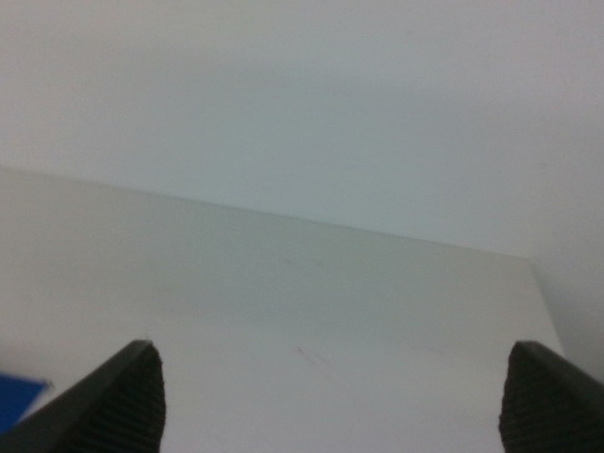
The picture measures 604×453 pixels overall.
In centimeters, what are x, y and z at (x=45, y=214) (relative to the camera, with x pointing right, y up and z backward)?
(-25.6, 1.2, -57.4)

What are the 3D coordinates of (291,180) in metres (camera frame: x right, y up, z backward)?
(-0.012, 0.051, -0.635)

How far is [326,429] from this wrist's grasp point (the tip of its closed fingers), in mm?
302

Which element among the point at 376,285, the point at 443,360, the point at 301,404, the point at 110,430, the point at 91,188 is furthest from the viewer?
the point at 91,188

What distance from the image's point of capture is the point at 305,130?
60.4 cm

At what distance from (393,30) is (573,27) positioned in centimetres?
16.6

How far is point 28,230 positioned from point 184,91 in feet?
0.677

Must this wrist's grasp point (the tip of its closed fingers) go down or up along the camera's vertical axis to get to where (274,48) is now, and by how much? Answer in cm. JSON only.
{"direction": "up", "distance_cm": 20.8}

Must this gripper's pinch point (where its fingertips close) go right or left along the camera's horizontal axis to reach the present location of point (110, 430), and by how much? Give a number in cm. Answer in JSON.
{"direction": "left", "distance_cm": 3.8}

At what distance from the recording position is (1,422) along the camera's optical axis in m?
0.370

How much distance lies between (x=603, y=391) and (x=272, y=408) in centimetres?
33.9

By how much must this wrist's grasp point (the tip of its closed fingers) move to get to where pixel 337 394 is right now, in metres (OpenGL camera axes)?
(0.019, -0.095, -0.310)

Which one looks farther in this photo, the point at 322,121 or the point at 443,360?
the point at 322,121

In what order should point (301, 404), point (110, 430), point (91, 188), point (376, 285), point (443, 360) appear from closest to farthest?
1. point (110, 430)
2. point (301, 404)
3. point (443, 360)
4. point (376, 285)
5. point (91, 188)

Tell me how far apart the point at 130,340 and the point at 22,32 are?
1.155ft

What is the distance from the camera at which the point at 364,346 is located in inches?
18.82

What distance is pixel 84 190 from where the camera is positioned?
62.7 centimetres

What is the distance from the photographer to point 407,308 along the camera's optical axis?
1.745ft

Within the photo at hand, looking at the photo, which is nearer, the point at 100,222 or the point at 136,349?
the point at 136,349

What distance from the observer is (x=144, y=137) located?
62.9 cm

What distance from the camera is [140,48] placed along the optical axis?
581 millimetres

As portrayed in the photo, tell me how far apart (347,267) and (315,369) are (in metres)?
0.153

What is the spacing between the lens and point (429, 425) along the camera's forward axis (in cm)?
41.5

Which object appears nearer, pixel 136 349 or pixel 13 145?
pixel 136 349

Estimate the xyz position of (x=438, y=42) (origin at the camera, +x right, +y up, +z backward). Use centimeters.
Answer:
(13.1, 17.7, -54.8)

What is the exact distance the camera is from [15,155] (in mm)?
658

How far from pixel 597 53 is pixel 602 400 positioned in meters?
0.541
